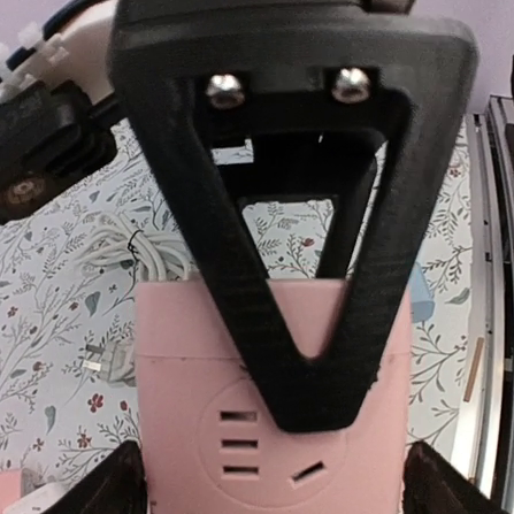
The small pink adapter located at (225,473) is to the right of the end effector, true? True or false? False.
